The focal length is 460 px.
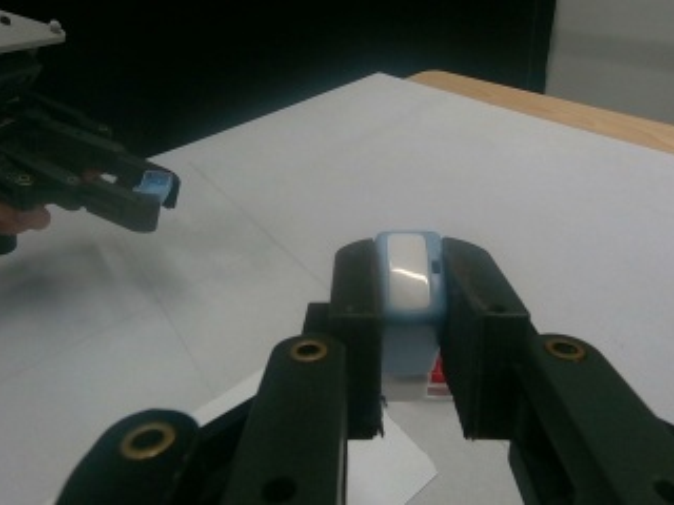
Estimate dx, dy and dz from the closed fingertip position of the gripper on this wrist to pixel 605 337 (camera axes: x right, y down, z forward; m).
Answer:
(0.127, 0.039, 0.122)

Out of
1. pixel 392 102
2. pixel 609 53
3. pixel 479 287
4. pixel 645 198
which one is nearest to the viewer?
pixel 479 287

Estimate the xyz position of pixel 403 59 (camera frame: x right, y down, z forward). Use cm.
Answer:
(14.9, -43.0, 101.0)

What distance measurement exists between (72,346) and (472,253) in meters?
0.29

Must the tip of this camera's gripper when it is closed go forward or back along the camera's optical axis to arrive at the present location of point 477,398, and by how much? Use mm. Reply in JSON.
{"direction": "back", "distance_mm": 38}

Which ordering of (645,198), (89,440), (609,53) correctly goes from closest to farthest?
(89,440) → (645,198) → (609,53)

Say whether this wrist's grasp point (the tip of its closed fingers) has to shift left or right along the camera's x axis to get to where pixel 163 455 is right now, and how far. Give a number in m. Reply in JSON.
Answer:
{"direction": "left", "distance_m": 0.037}

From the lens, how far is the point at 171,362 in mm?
276

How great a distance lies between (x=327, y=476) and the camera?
4.9 cm

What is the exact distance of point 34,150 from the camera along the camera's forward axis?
11.55 inches

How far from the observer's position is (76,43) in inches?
22.60

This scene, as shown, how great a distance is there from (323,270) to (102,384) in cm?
14.8

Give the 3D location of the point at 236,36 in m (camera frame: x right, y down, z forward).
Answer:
(-0.154, -0.335, 0.719)

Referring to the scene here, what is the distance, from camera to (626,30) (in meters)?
1.38

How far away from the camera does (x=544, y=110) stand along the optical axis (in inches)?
19.76

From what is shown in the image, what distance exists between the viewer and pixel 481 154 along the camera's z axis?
409mm

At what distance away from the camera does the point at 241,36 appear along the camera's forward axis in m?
0.72

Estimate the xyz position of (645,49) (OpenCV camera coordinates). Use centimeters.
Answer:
(97.4, -64.3, 137.0)

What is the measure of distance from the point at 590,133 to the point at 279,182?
29.4 centimetres

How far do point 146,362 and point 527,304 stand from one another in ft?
0.75

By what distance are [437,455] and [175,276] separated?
0.740 feet

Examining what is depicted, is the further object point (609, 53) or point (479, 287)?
point (609, 53)

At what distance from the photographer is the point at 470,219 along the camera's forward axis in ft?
1.10

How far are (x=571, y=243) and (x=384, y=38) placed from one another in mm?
788

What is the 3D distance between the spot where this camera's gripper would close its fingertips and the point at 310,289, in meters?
0.20

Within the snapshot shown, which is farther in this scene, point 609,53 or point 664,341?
point 609,53

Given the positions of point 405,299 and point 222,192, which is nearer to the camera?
point 405,299
